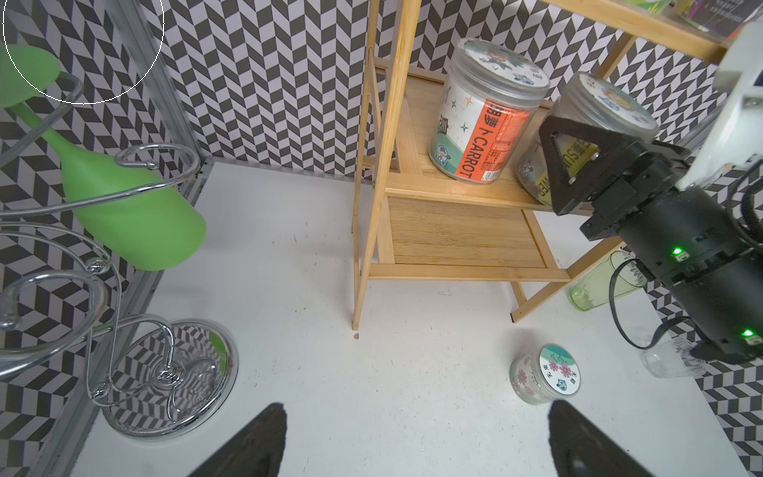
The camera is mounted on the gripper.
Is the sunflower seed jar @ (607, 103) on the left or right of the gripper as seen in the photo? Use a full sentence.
The side of the gripper that the sunflower seed jar @ (607, 103) is on is the right.
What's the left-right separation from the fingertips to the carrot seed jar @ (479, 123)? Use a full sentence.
The left/right displacement of the carrot seed jar @ (479, 123) relative to the tool tip is 0.061 metres right.
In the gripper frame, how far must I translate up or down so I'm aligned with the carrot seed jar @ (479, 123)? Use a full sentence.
The vertical component of the carrot seed jar @ (479, 123)'s offset from the gripper axis, in the wrist image, is 0.080 metres up.
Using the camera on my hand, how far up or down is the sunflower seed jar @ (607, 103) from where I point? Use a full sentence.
In tool coordinates, the vertical delta from the gripper's pointing axis to the sunflower seed jar @ (607, 103) is 0.095 metres up.
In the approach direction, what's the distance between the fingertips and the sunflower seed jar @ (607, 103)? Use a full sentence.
In the pointing direction, the distance still to close between the jaws and the sunflower seed jar @ (607, 103) is 0.196 metres.
